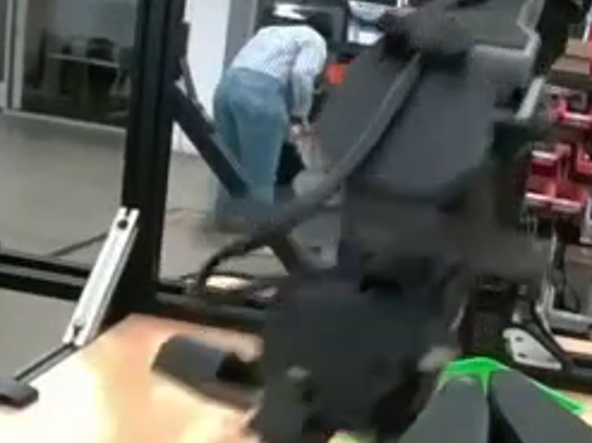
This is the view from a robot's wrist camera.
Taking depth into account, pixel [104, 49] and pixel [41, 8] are 43 centimeters apart.
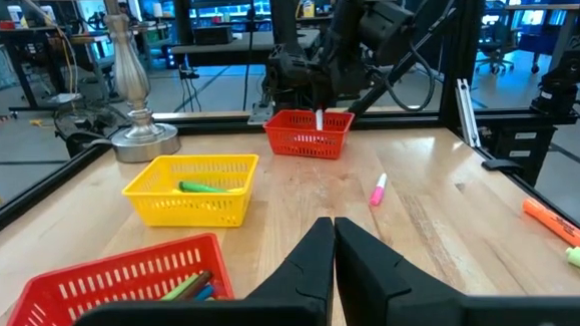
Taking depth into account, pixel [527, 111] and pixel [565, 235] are 49 centimeters apart.
